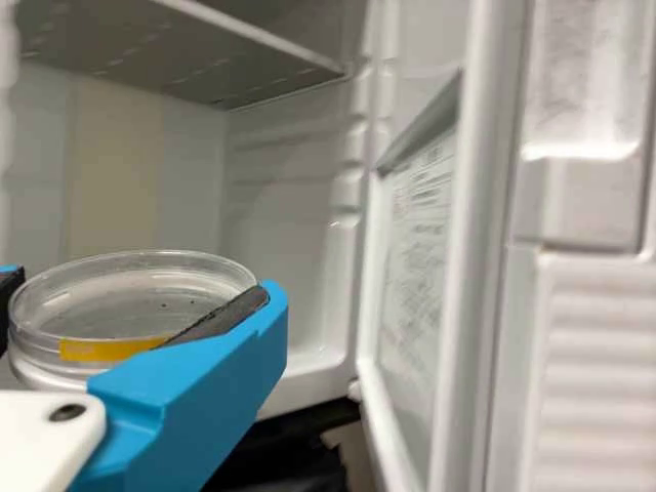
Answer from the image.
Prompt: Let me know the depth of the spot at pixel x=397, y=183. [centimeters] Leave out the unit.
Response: 33.7

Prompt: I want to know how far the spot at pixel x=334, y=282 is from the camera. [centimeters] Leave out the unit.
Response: 43.6

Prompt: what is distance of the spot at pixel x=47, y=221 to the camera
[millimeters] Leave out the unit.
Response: 480

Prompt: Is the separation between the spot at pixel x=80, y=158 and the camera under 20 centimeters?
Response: no

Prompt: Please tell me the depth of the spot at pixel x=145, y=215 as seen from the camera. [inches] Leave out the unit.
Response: 21.6

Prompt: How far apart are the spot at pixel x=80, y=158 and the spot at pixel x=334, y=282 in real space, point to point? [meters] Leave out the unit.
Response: 0.302

